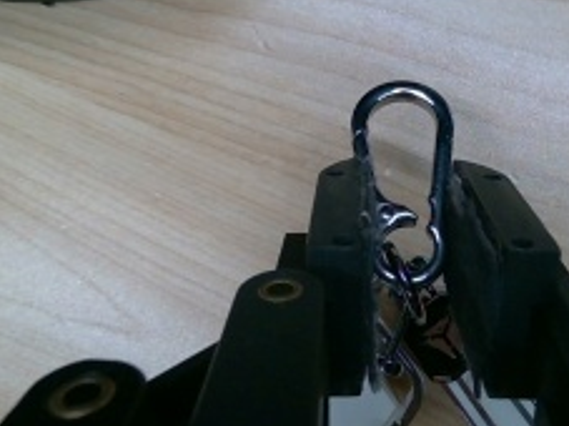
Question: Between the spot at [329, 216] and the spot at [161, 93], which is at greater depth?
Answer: spot at [161, 93]

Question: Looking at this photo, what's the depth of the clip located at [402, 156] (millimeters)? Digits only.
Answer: 134

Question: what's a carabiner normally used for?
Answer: clipping things together, like keys

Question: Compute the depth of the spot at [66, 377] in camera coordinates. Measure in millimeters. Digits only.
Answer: 66

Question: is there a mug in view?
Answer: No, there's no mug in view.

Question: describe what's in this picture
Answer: A black gripper is holding a shiny metal carabiner with a chain and other items attached, above a light wood-grain surface.

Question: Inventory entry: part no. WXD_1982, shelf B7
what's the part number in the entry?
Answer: WXD_1982

